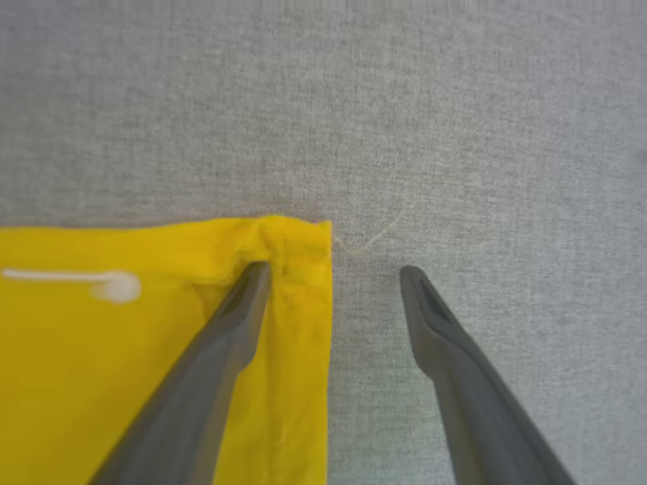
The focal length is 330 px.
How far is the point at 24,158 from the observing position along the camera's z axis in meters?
0.082

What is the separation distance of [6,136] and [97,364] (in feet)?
0.210

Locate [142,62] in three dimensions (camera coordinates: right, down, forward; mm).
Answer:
(-49, -49, 88)

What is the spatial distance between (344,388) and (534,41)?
13.7 cm

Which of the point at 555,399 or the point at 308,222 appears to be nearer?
the point at 308,222

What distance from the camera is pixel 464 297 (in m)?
0.112

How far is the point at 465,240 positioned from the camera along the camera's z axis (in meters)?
0.111

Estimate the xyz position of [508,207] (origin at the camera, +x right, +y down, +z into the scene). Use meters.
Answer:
(0.064, -0.012, 0.115)

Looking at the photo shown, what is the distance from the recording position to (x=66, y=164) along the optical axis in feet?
0.278

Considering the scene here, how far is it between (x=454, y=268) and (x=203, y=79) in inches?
3.81

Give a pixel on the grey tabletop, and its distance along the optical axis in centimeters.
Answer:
(564, 134), 11.9 centimeters

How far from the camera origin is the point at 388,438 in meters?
0.110

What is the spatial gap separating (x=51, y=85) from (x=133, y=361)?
7.7 cm

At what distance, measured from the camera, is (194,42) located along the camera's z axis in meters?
0.091

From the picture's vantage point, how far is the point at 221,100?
9.3 centimetres

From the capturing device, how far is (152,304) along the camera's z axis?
0.292ft

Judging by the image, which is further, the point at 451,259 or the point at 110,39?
the point at 451,259
